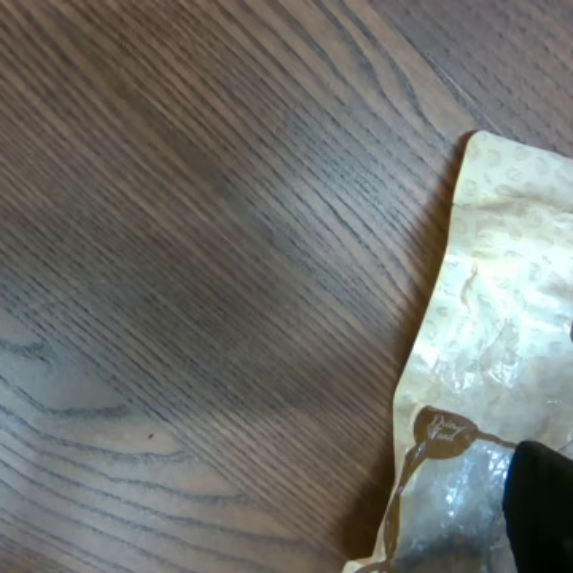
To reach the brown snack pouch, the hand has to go right.
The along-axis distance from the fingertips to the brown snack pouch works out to 9 centimeters.
